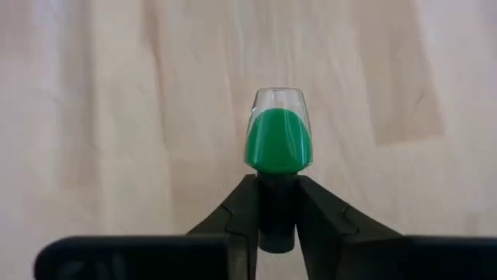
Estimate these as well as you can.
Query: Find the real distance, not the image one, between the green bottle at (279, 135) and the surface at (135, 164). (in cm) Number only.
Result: 11.5
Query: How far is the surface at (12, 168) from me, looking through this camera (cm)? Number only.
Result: 16.3
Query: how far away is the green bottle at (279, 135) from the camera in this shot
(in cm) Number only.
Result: 8.8
